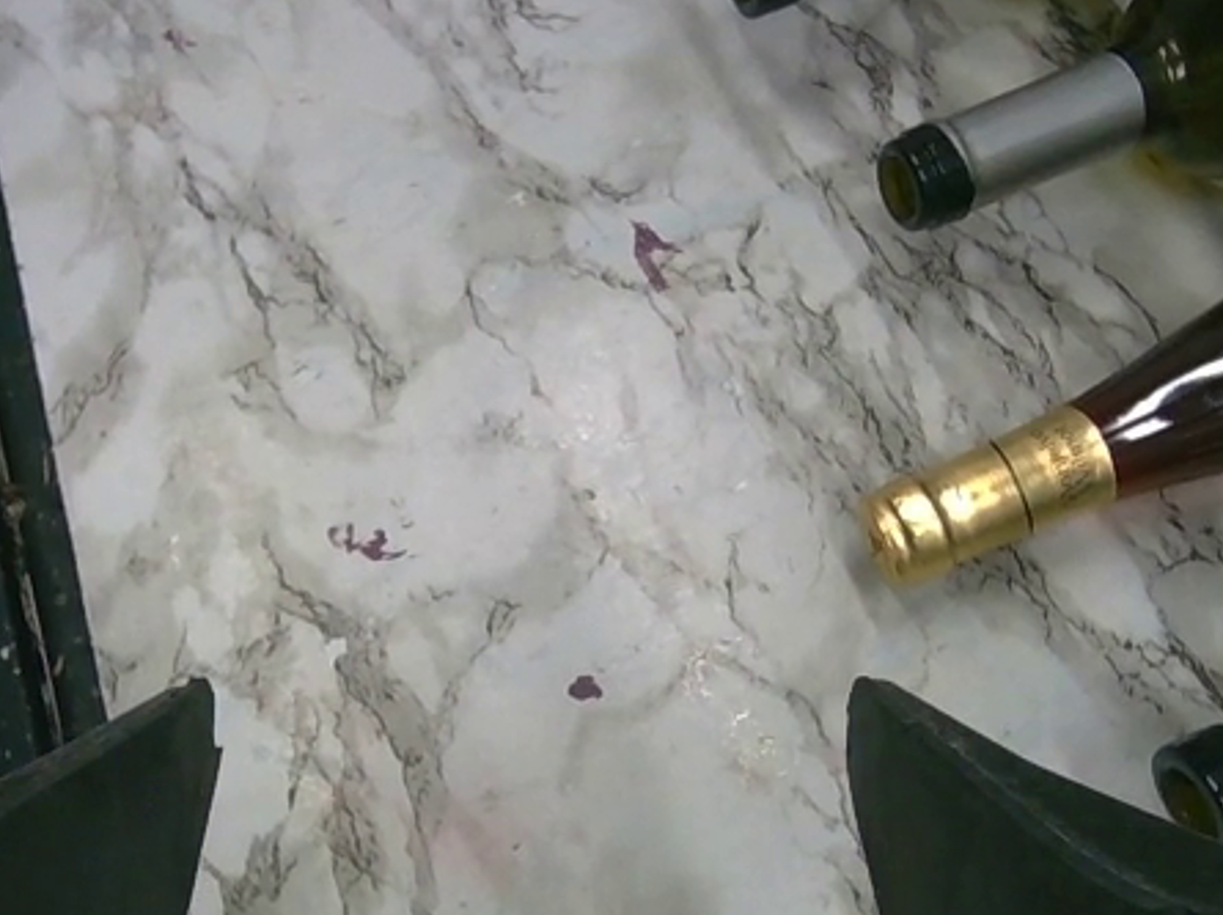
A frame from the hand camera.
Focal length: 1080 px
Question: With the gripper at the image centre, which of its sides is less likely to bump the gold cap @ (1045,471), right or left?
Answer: left

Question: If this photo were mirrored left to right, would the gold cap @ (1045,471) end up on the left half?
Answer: yes

